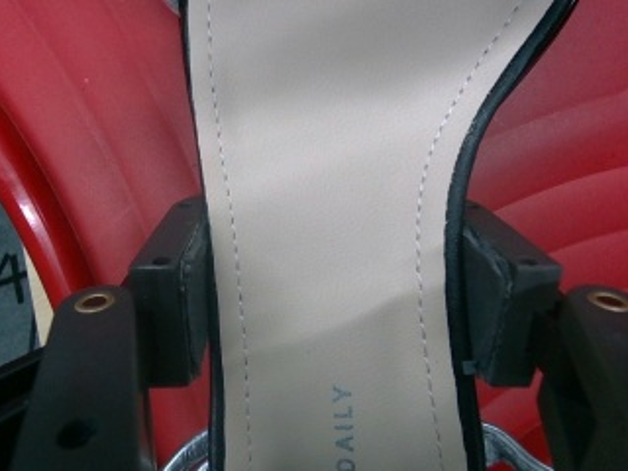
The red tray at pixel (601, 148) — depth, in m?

I'd estimate 0.116 m.

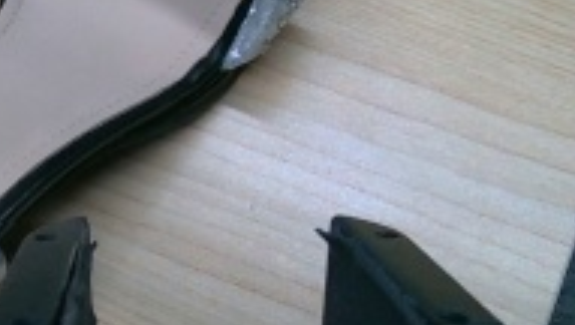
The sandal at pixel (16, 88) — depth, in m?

I'd estimate 0.159 m.

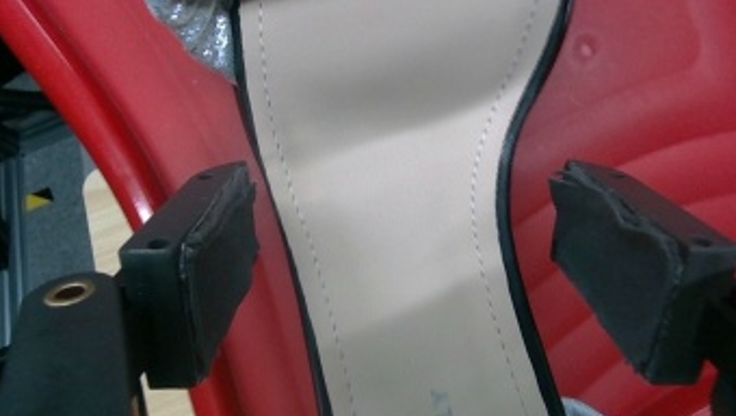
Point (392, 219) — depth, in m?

I'd estimate 0.112 m.

